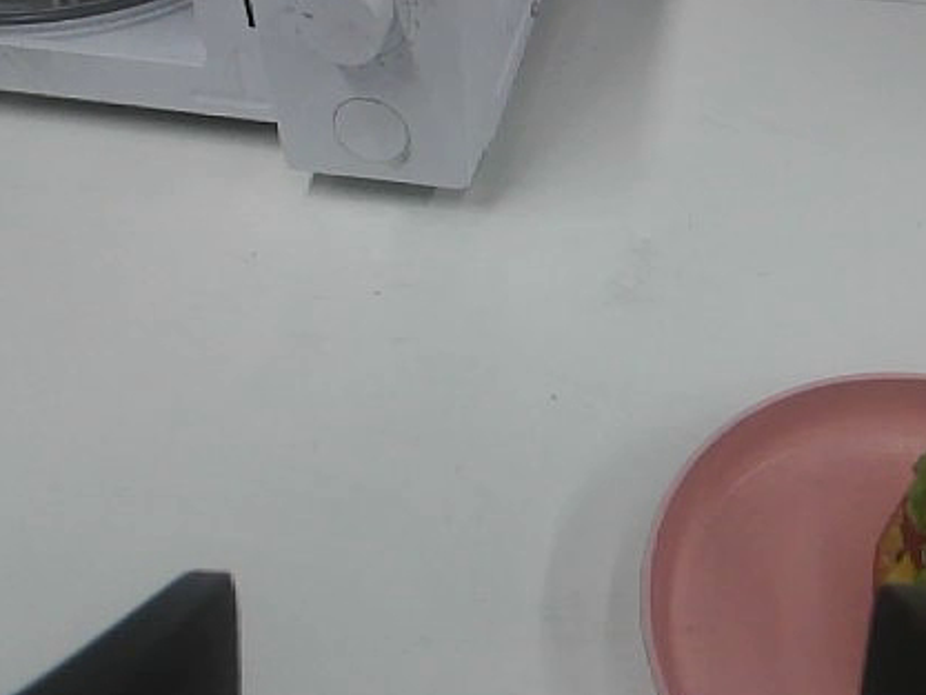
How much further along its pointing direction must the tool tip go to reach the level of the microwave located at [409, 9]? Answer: 38 centimeters from the fingertips.
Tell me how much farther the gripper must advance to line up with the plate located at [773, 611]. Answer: About 23 centimeters, forward only.
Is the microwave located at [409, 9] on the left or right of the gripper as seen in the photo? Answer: From what I can see, left.
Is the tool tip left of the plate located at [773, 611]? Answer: Yes.
